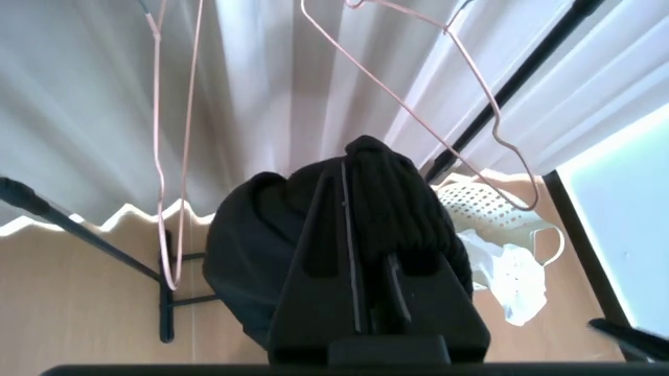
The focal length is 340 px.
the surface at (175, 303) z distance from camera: 48.6 inches
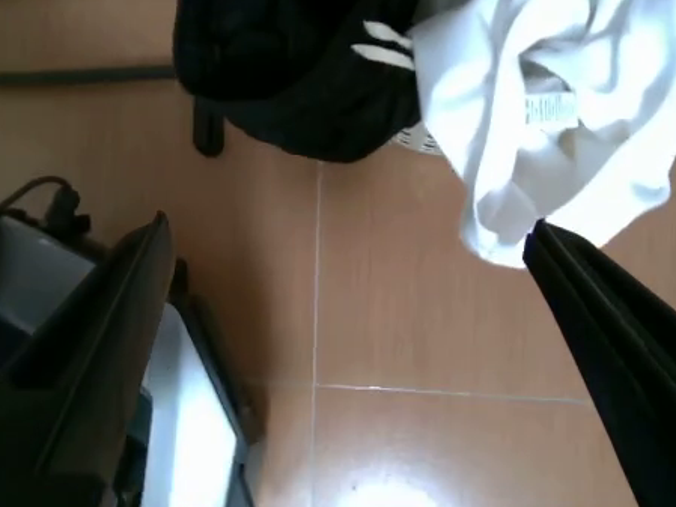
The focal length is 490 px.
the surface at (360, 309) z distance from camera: 27.4 inches
